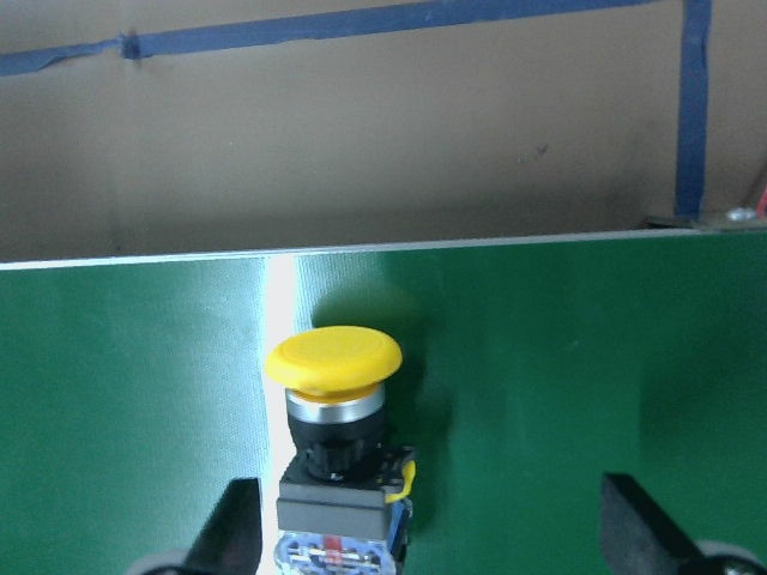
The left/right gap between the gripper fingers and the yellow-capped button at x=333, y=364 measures 3 cm left.
